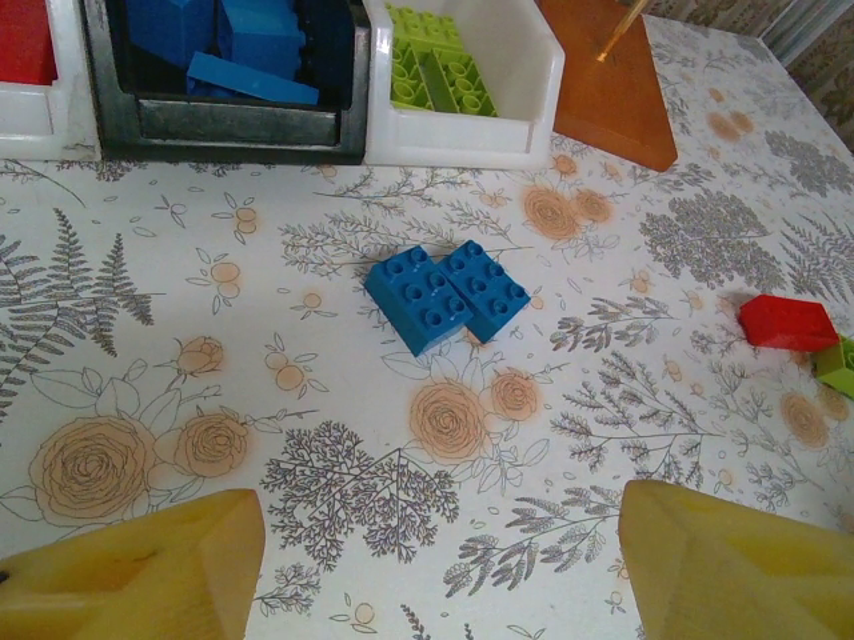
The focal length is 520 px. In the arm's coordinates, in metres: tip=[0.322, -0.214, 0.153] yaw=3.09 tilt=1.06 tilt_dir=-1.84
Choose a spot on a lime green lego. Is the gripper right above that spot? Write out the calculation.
Lime green lego: at (834, 363)
Where the gripper would land: (313, 584)
Gap right in the image ~ 0.341 m
Gap up in the image ~ 0.146 m
Image right, in the arm's axes = (cos(yaw), sin(yaw)) = (cos(3.09), sin(3.09)) = (-0.999, 0.052)
Image up, in the arm's axes = (-sin(yaw), cos(yaw)) = (-0.052, -0.999)
Move = gap right * image right + gap up * image up = 0.341 * (-0.999, 0.052) + 0.146 * (-0.052, -0.999) = (-0.348, -0.128) m
New position = tip + move = (0.322, -0.214) + (-0.348, -0.128) = (-0.026, -0.342) m
Length of the move = sqrt((-0.348)**2 + (-0.128)**2) = 0.371 m
Lined up (within 0.02 m)? 0.371 >= 0.02, so no
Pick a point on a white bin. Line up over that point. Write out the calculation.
White bin: at (511, 43)
Where the gripper would land: (313, 584)
Gap right in the image ~ 0.077 m
Gap up in the image ~ 0.304 m
Image right, in the arm's axes = (cos(yaw), sin(yaw)) = (cos(3.09), sin(3.09)) = (-0.999, 0.052)
Image up, in the arm's axes = (-sin(yaw), cos(yaw)) = (-0.052, -0.999)
Move = gap right * image right + gap up * image up = 0.077 * (-0.999, 0.052) + 0.304 * (-0.052, -0.999) = (-0.093, -0.300) m
New position = tip + move = (0.322, -0.214) + (-0.093, -0.300) = (0.229, -0.514) m
Length of the move = sqrt((-0.093)**2 + (-0.300)**2) = 0.314 m
Lined up to begin with (within 0.02 m)? 0.314 >= 0.02, so no
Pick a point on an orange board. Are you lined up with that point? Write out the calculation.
Orange board: at (611, 110)
Where the gripper would land: (313, 584)
Gap right in the image ~ 0.192 m
Gap up in the image ~ 0.343 m
Image right, in the arm's axes = (cos(yaw), sin(yaw)) = (cos(3.09), sin(3.09)) = (-0.999, 0.052)
Image up, in the arm's axes = (-sin(yaw), cos(yaw)) = (-0.052, -0.999)
Move = gap right * image right + gap up * image up = 0.192 * (-0.999, 0.052) + 0.343 * (-0.052, -0.999) = (-0.210, -0.333) m
New position = tip + move = (0.322, -0.214) + (-0.210, -0.333) = (0.112, -0.547) m
Length of the move = sqrt((-0.210)**2 + (-0.333)**2) = 0.394 m
Lined up (within 0.02 m)? 0.394 >= 0.02, so no
